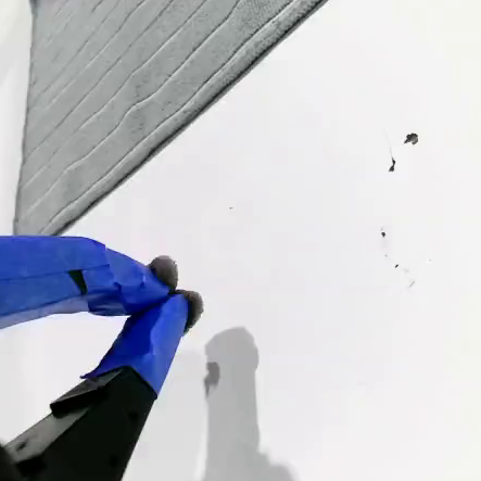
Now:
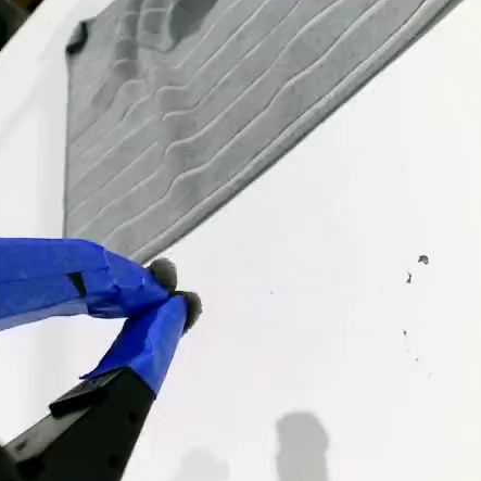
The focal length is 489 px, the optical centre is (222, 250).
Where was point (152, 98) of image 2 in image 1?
[110, 22]
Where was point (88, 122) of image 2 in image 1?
[49, 60]
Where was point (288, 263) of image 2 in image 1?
[238, 187]
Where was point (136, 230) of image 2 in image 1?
[84, 170]
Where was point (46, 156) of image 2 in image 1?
[9, 104]
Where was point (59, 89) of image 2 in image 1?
[26, 32]
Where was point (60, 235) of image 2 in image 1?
[15, 185]
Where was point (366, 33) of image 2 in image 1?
out of view
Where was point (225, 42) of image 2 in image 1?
out of view
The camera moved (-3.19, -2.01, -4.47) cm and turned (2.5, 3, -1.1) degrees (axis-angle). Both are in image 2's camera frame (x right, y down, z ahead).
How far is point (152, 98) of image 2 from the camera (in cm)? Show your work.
Match in image 1: (110, 22)
Lens distortion: small
Corrected for the turn = (110, 22) rotated by (-2.5, -3, 1.1) degrees = (89, 42)
Parallax in x = 89 - 152 = -63 px
Pixels from centre = 89 - 222 = -133 px
Depth = (focal length * move right - pixels from centre * move ahead) / parallax = (489 * (-3.19) - (-133) * (-4.47)) / (-63) = (-1559.91 - 594.51) / (-63) = -2154.42 / (-63) = 34.2 cm
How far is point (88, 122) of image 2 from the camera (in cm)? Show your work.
Match in image 1: (49, 60)
Lens distortion: small
Corrected for the turn = (49, 60) rotated by (-2.5, -3, 1.1) degrees = (26, 77)
Parallax in x = 26 - 88 = -62 px
Pixels from centre = 26 - 222 = -196 px
Depth = (focal length * move right - pixels from centre * move ahead) / parallax = (489 * (-3.19) - (-196) * (-4.47)) / (-62) = (-1559.91 - 876.12) / (-62) = -2436.03 / (-62) = 39.3 cm
